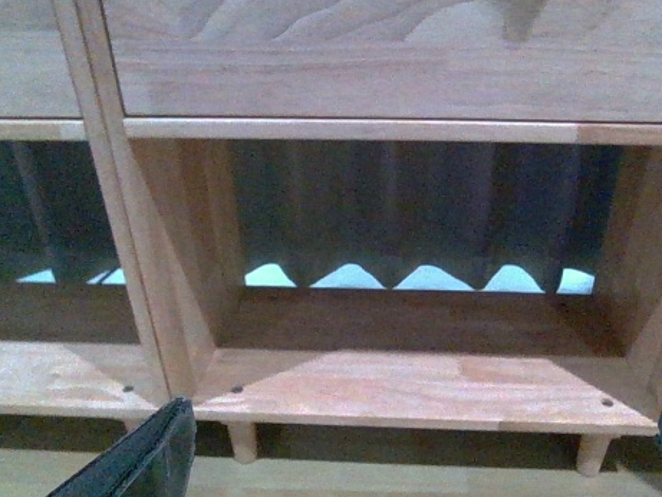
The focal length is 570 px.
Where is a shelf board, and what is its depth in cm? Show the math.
Position in the image: (402, 359)
Endpoints: (216, 352), (628, 366)
Size in pixels = √((628 − 216)² + (366 − 352)²) = 412 px
Actual size ≈ 53.5 cm
Depth = focal length × actual size / size in pixels = 570 × 53.5 / 412 = 74.0 cm
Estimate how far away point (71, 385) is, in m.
0.709
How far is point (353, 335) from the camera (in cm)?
78.9
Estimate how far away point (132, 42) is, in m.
0.441
